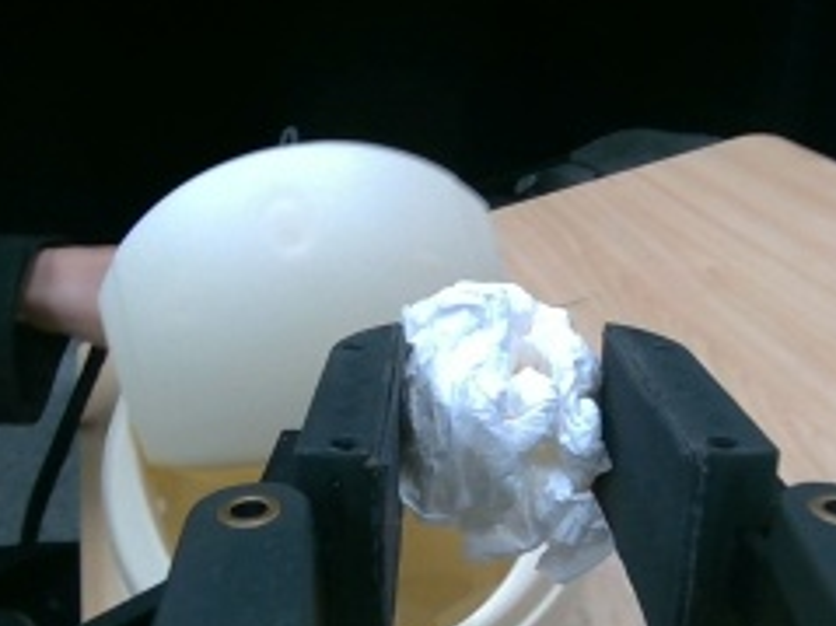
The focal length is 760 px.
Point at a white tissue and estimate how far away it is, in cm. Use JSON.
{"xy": [505, 452], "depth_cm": 9.3}
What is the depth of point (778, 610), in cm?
7.0
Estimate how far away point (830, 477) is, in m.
0.361
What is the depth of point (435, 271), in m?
0.164
